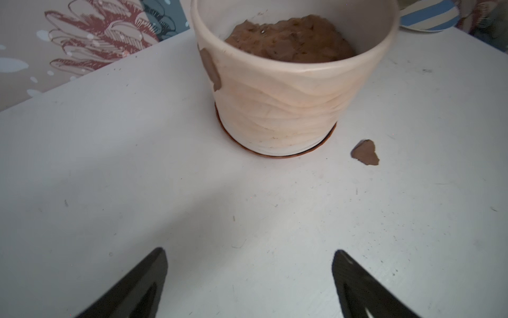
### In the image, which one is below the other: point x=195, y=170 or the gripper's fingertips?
In the image, the gripper's fingertips are below point x=195, y=170.

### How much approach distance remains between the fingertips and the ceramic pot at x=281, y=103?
The ceramic pot at x=281, y=103 is 9.9 cm ahead.

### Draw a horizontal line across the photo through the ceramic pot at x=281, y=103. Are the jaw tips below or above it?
The jaw tips appear below the ceramic pot at x=281, y=103 in the photo.

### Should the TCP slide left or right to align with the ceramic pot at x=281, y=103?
From what I can see, right.

